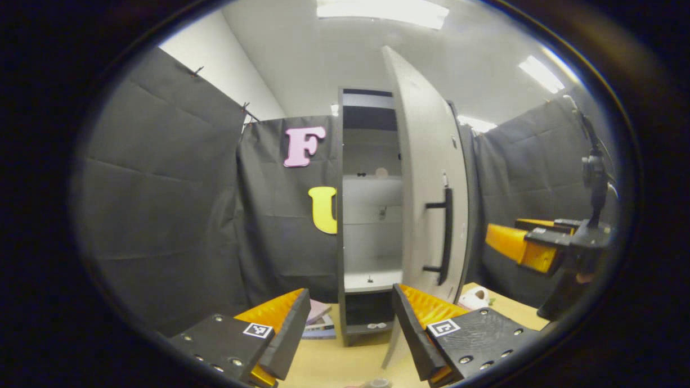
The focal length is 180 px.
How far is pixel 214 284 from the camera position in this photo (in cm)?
18.4

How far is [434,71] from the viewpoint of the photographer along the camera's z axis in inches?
19.83

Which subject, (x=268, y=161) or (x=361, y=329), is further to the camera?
(x=268, y=161)

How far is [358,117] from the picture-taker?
0.162m

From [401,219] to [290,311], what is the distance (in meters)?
0.155

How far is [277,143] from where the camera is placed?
1.000ft

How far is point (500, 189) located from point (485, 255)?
0.600ft

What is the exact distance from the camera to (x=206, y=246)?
19.2 centimetres

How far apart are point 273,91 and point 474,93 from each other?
3.057 ft

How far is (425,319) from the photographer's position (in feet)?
0.221

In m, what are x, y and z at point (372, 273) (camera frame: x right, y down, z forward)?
(0.025, 0.082, 0.148)

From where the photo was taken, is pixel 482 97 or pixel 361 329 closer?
pixel 361 329

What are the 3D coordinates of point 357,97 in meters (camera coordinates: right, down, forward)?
(0.011, -0.098, 0.138)

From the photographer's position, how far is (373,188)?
19.8 centimetres

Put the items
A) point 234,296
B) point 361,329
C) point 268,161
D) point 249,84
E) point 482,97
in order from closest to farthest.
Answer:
1. point 361,329
2. point 234,296
3. point 268,161
4. point 249,84
5. point 482,97

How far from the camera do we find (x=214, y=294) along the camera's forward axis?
179 mm

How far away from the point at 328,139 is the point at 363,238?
0.699 ft

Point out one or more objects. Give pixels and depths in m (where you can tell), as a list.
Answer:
- table (335,366)
- cabinet (372,215): 0.194 m
